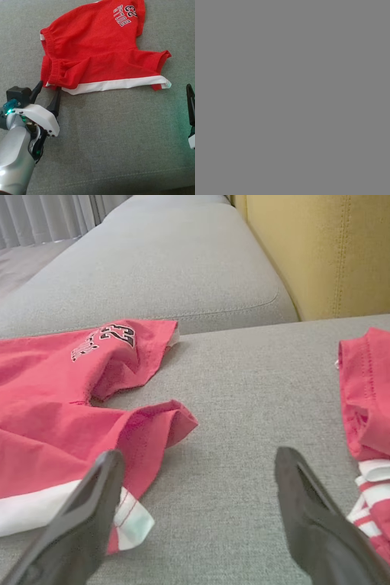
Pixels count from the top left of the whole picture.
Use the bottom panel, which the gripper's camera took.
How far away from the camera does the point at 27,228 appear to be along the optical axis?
11.856 ft

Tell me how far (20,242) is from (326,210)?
3.83 m

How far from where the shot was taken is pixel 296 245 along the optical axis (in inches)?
25.13

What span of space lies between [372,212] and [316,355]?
251 mm

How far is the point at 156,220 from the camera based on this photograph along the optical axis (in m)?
1.21

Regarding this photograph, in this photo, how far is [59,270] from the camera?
0.81 m

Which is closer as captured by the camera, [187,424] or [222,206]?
[187,424]

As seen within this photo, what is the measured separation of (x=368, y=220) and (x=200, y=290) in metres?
0.25

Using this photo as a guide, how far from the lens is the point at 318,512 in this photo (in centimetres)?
8.1

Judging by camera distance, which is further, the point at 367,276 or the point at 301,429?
the point at 367,276

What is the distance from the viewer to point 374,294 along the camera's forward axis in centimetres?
51.3

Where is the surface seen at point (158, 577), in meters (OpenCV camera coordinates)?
(-0.017, 0.086, 0.166)

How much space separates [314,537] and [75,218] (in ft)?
13.05

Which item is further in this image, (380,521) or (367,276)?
(367,276)

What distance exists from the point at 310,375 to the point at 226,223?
0.90 metres

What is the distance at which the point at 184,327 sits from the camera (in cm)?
59.4

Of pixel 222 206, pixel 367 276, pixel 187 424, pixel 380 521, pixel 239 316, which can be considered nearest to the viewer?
pixel 380 521

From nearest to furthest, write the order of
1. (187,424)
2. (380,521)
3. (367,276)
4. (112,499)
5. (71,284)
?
(112,499), (380,521), (187,424), (367,276), (71,284)

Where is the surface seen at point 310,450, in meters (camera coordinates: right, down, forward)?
(0.068, 0.036, 0.221)

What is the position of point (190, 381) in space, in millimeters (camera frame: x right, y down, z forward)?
(-4, -6, 307)

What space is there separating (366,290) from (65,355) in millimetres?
394

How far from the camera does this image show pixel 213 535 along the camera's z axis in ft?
0.59

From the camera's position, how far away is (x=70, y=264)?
2.768 feet
